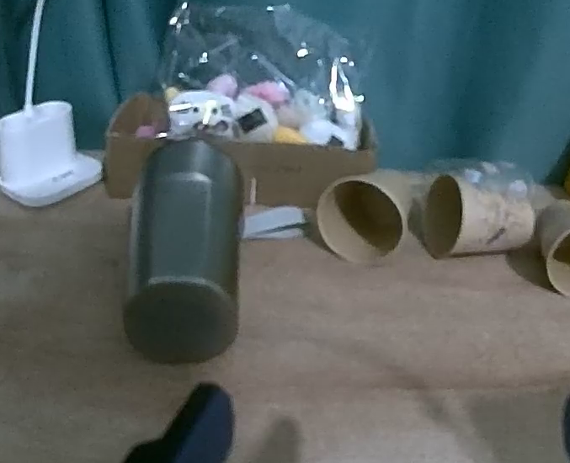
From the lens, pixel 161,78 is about 48.7 cm away.
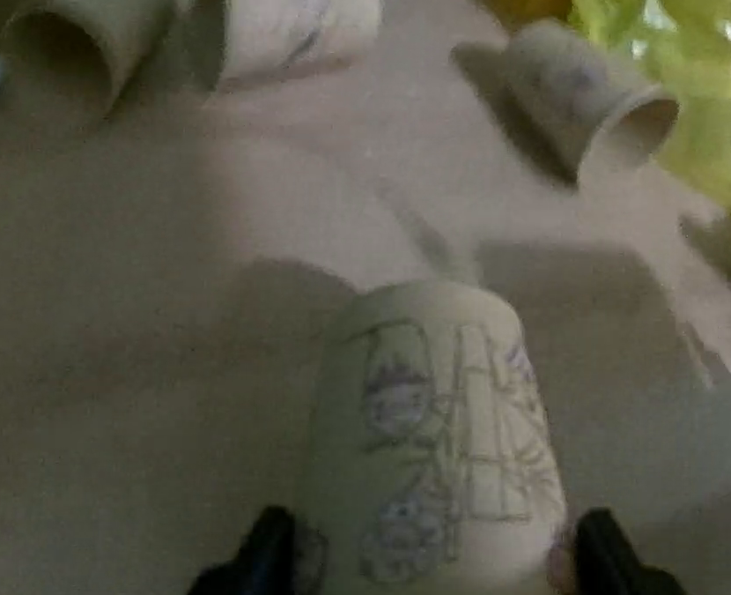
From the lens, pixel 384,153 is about 25.0 cm away.
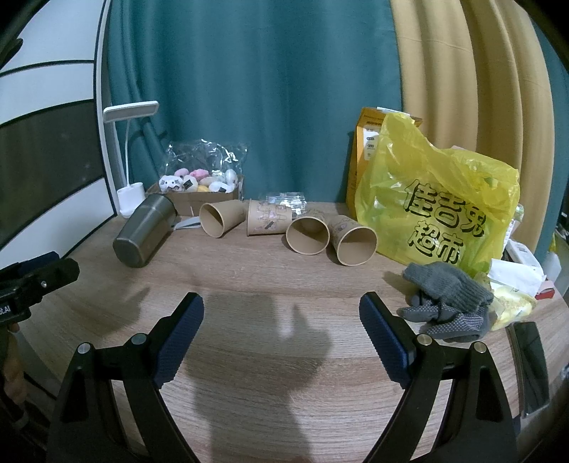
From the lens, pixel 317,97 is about 43.6 cm away.
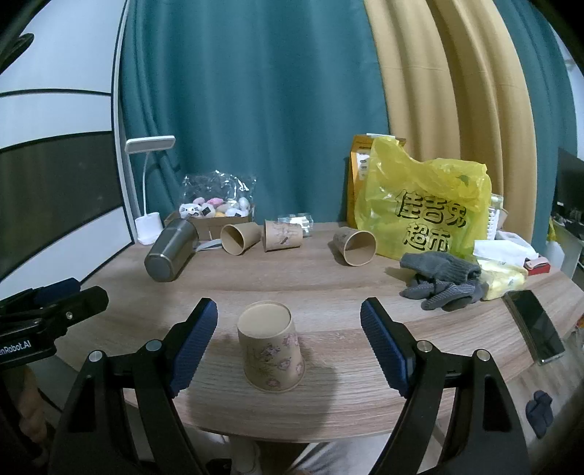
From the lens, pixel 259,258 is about 48.7 cm away.
